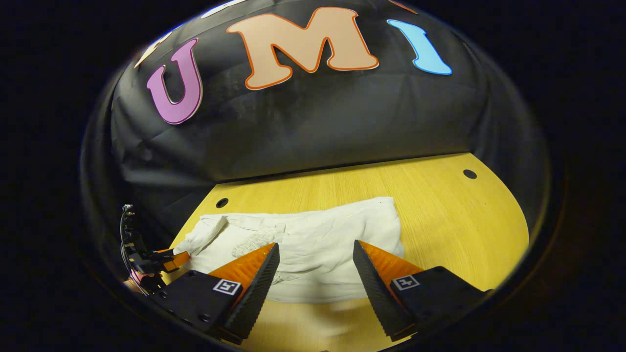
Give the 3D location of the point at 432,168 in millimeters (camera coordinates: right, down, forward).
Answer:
(392, -43, 410)

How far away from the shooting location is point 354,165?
1.774 feet

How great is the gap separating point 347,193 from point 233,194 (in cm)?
44.1

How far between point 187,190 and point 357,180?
79.6 cm

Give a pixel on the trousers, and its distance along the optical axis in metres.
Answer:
(313,244), 0.252 metres

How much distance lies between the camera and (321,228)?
11.14 inches

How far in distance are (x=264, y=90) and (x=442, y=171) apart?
598mm

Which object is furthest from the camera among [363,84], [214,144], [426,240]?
[214,144]

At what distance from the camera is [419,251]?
8.89 inches

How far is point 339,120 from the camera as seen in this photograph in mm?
409

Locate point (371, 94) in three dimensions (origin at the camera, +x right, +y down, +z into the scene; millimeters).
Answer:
(158, -267, 351)

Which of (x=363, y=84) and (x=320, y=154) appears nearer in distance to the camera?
(x=363, y=84)

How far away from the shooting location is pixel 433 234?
24.2 cm

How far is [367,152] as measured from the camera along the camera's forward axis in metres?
0.47

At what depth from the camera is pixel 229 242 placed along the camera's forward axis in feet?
1.03

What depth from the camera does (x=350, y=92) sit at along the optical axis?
1.162 feet

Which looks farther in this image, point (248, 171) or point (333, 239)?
point (248, 171)

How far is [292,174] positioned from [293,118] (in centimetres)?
25.0
